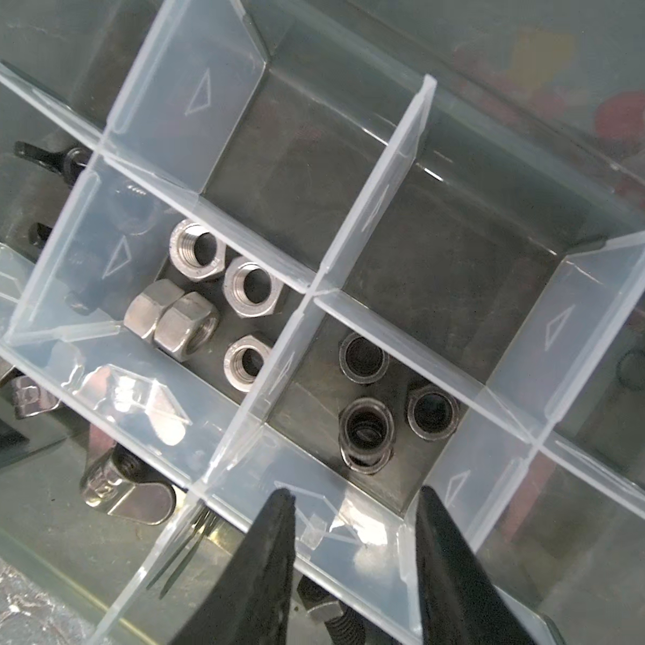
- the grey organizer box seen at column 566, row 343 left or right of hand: right
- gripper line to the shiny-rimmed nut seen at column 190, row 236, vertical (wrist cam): up by 46 millimeters
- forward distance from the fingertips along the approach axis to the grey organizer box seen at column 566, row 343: 31 millimeters
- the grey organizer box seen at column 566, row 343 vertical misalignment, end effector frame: up by 31 millimeters
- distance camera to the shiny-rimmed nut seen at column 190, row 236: 153 millimeters
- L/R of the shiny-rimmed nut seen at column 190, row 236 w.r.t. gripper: left
